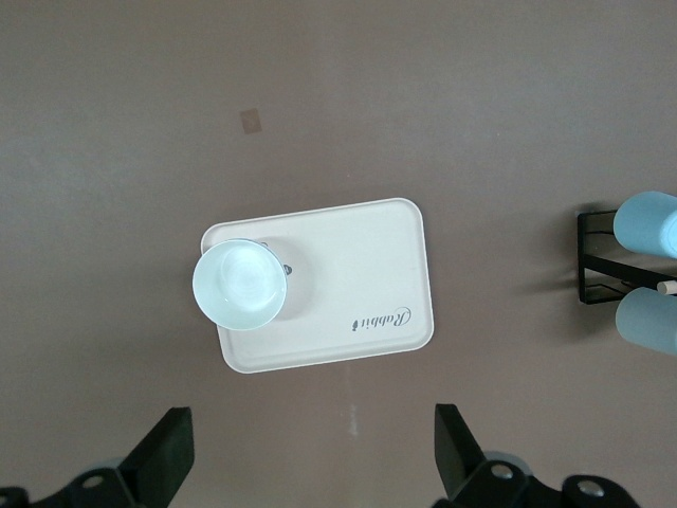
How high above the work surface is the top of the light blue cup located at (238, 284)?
5.3 cm.
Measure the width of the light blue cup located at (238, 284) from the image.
11.9 cm.
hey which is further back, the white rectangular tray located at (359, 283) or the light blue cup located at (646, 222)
The white rectangular tray.
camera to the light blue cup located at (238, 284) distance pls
56.3 cm.
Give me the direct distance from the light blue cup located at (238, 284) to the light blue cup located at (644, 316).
50.6 cm.
